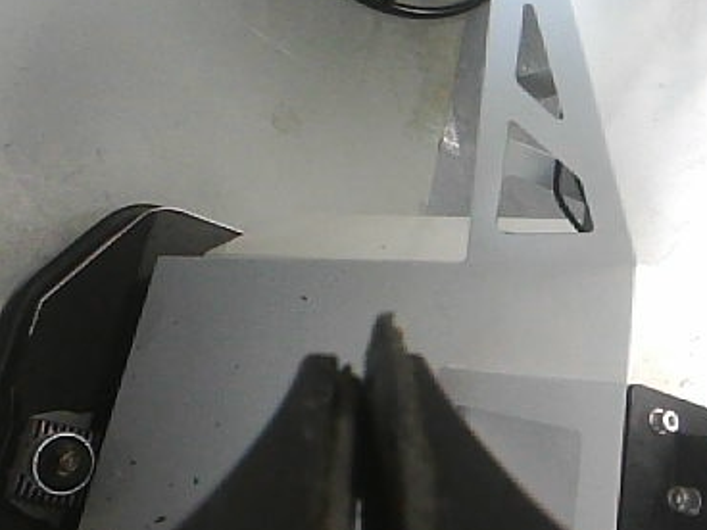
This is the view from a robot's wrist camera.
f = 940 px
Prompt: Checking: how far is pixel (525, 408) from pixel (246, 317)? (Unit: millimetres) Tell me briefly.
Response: A string stretched from pixel (525, 408) to pixel (246, 317) would measure 353 mm.

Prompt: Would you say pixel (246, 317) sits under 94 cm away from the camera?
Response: yes

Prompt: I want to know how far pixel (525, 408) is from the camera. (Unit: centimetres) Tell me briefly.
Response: Pixel (525, 408) is at a depth of 39.9 cm.

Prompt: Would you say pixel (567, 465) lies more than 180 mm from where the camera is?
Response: yes

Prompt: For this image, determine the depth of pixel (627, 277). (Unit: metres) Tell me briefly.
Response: The camera is separated from pixel (627, 277) by 0.478 m.

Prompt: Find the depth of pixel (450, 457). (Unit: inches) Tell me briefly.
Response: From where the picture was taken, pixel (450, 457) is about 3.7 in away.

